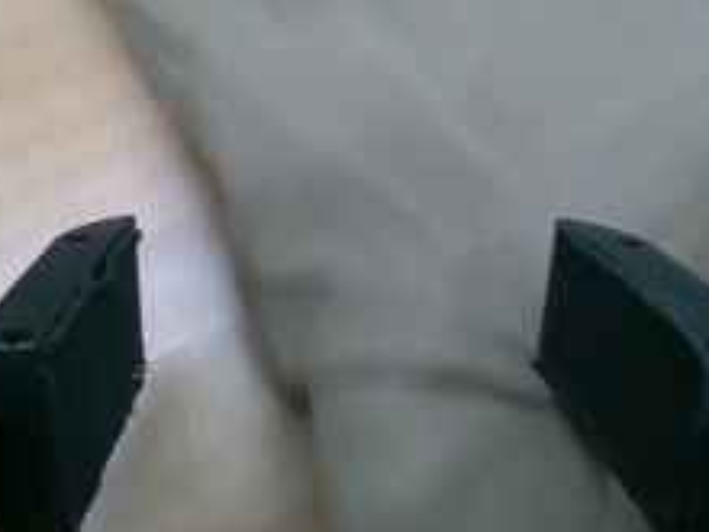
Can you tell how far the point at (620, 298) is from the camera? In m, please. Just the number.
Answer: 0.086
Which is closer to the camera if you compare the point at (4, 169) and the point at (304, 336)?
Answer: point at (304, 336)
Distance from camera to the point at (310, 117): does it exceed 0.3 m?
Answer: No.
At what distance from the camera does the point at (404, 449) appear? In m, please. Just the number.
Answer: 0.094
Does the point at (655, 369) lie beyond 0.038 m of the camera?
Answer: Yes.
